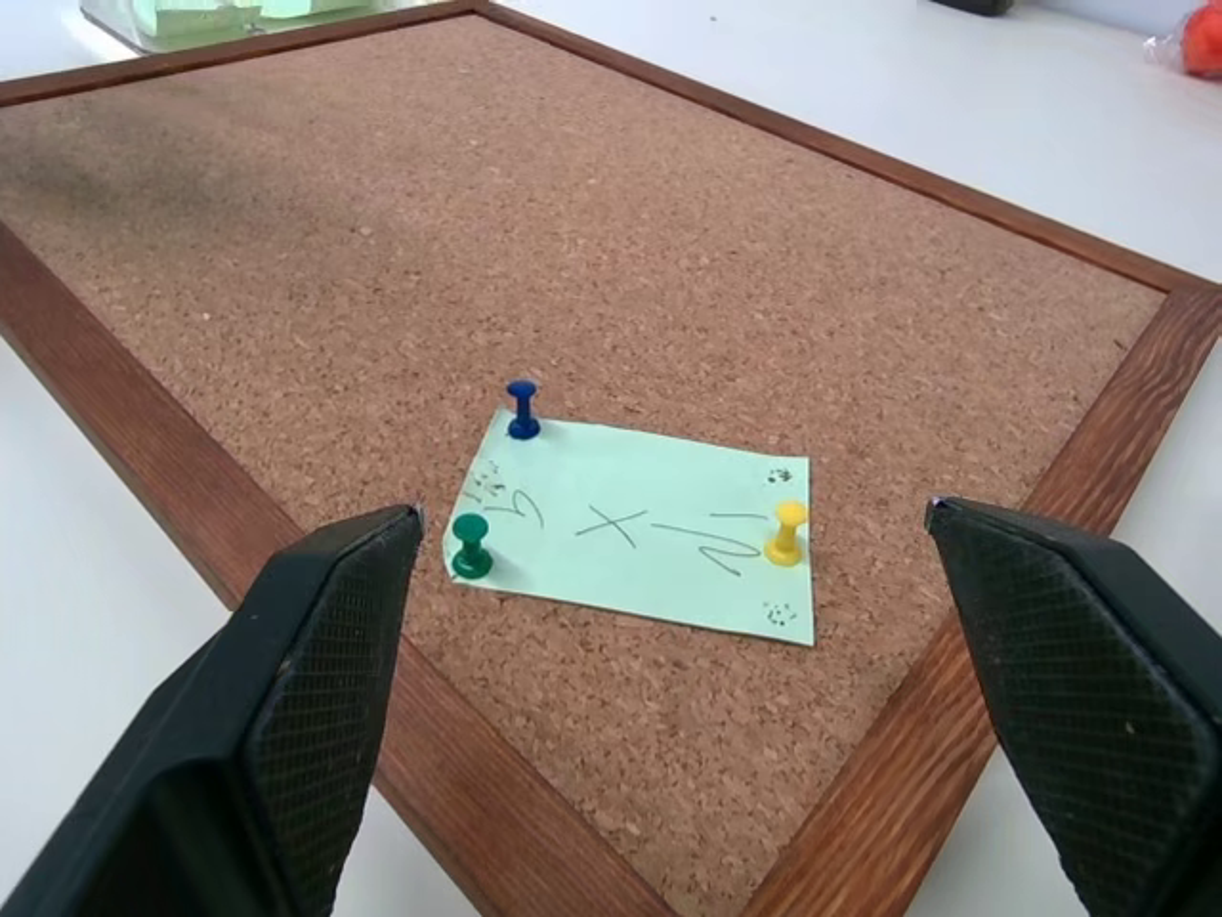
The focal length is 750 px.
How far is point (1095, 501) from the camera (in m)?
0.174
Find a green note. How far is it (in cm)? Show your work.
Location: (640, 524)
Edges: (458, 494), (811, 552)
Span in the image = sqrt((811 - 458)^2 + (552 - 494)^2) = 358 px
True span ≈ 7.6 cm
Distance from the camera = focal length * true span / span in the image = 750 * 7.6 / 358 = 15.9 cm
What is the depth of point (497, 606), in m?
0.143
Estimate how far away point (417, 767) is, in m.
0.121
